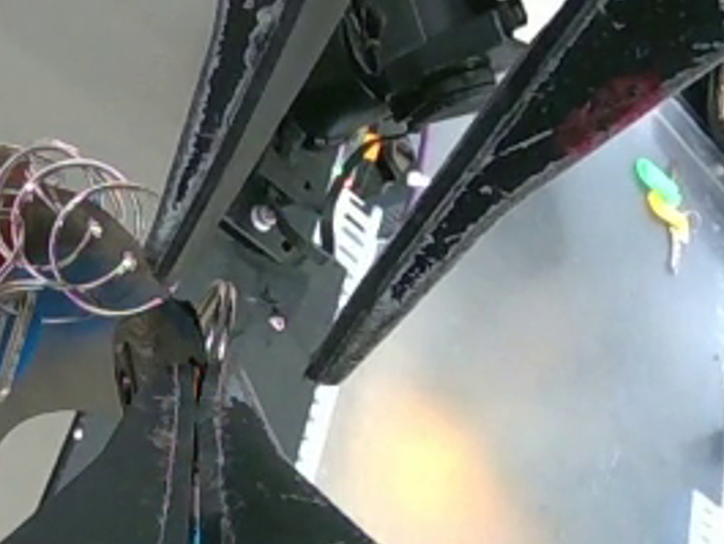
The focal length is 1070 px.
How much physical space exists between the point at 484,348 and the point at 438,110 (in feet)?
0.661

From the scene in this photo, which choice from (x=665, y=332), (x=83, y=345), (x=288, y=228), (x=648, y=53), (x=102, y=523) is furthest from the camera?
(x=665, y=332)

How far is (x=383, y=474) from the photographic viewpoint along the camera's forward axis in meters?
0.564

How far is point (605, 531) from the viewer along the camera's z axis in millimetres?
705

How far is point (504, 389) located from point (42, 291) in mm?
511

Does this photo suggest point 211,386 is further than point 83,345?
No

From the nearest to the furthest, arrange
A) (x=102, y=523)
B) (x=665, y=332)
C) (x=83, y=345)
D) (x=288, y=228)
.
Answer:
(x=102, y=523)
(x=83, y=345)
(x=288, y=228)
(x=665, y=332)

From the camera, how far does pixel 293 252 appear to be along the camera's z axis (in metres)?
0.540

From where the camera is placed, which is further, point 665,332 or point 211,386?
point 665,332

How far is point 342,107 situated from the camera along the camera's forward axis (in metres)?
0.533

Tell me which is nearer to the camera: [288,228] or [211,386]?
[211,386]

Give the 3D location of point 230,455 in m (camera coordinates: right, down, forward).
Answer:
(-0.013, 0.018, 0.106)

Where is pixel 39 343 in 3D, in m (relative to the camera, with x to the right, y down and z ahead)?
(-0.055, 0.012, 0.178)

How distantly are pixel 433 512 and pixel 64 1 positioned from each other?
327 millimetres

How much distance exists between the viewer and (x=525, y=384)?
67.8cm

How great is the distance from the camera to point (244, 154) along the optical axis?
5.72 inches

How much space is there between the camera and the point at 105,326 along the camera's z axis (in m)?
0.173

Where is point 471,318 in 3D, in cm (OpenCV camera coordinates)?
(6.2, 2.7, 65.3)

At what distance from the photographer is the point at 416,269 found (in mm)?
140

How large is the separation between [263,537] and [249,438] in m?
0.027

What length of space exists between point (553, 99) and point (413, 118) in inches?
15.26

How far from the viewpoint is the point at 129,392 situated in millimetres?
177

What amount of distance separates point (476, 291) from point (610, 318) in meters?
0.152
